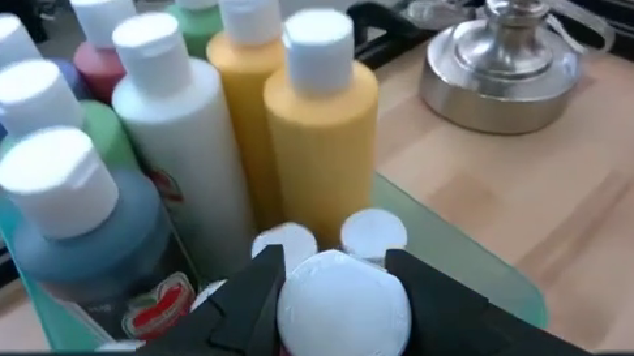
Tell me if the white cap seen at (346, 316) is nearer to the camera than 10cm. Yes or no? Yes
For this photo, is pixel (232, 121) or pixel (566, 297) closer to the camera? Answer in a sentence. Pixel (232, 121) is in front.
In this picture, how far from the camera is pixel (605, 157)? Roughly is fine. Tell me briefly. Estimated at 33cm.
